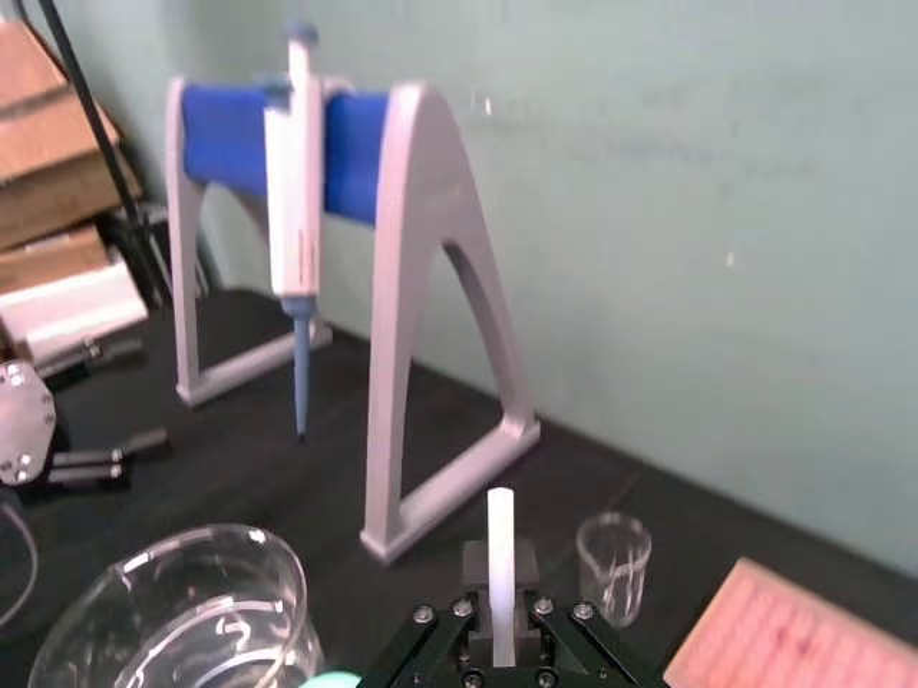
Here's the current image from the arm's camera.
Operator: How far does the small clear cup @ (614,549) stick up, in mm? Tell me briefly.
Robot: It's 50 millimeters tall.
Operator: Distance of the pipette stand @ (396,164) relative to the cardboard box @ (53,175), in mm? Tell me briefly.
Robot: 1571 millimeters
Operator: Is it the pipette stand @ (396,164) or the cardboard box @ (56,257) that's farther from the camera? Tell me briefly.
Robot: The cardboard box is further away.
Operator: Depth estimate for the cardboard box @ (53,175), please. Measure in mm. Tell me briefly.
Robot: Approximately 1426 millimeters.
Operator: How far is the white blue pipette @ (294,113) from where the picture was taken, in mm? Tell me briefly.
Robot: Somewhere near 303 millimeters.
